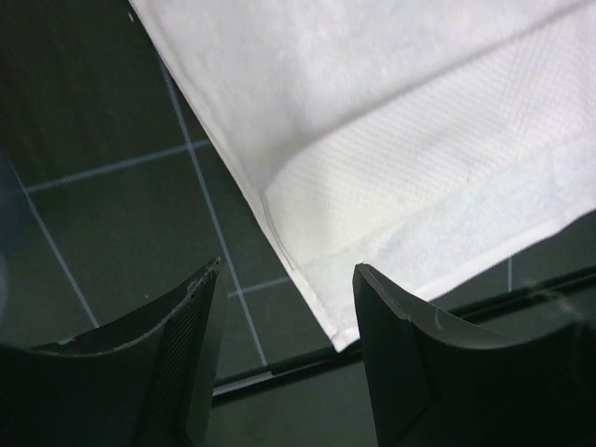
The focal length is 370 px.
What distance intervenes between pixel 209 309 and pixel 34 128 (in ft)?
0.570

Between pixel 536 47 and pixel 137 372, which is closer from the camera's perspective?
pixel 137 372

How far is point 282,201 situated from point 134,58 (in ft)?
0.386

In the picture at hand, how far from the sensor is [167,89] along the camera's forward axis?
212 mm

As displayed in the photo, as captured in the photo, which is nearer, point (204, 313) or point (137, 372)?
point (137, 372)

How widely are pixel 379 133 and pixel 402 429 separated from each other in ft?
0.579

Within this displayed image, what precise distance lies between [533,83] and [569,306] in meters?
0.205

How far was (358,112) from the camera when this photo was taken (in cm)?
21.8

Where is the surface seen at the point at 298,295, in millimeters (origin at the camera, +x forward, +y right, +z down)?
(274, 0, 52)

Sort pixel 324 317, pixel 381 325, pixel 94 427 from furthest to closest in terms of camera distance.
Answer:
pixel 324 317
pixel 381 325
pixel 94 427

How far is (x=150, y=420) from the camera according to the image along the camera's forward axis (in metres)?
0.071

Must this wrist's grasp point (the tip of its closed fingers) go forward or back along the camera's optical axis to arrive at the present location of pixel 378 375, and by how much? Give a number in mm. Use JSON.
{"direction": "back", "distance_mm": 41}

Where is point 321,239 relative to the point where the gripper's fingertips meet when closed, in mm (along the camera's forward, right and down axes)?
(102, 19, -8)

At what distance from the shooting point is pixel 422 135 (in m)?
0.232

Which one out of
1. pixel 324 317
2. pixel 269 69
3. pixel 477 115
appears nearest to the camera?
pixel 269 69

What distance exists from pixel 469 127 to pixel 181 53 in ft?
0.593

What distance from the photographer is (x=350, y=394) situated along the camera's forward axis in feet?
1.032

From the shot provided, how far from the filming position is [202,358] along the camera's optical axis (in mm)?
109

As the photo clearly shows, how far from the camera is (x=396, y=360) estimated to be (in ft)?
0.296

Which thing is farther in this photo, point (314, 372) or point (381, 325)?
point (314, 372)

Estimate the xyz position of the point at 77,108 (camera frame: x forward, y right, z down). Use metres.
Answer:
(0.208, -0.127, -0.067)

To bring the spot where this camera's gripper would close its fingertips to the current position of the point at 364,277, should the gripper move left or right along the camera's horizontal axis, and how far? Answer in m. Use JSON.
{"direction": "right", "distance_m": 0.026}

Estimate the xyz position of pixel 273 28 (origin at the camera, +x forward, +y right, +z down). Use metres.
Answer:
(0.196, -0.014, -0.106)

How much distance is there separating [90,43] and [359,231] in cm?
19.6

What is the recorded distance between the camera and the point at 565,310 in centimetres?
31.8

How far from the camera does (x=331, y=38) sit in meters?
0.202

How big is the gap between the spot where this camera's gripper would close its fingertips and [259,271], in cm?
11.6
